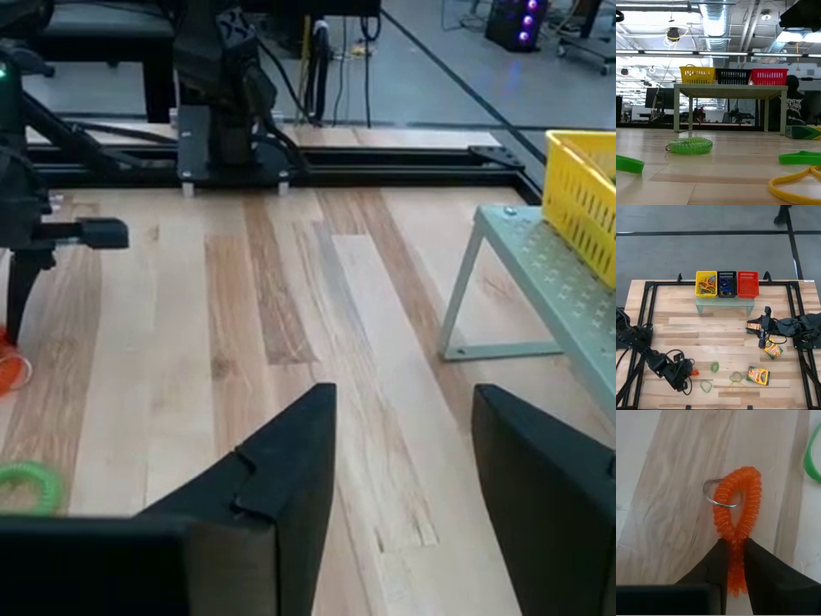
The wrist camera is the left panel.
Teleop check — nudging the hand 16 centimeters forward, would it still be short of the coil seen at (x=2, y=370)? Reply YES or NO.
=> YES
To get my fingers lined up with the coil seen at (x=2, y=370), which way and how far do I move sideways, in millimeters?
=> Maybe 265 millimeters left.
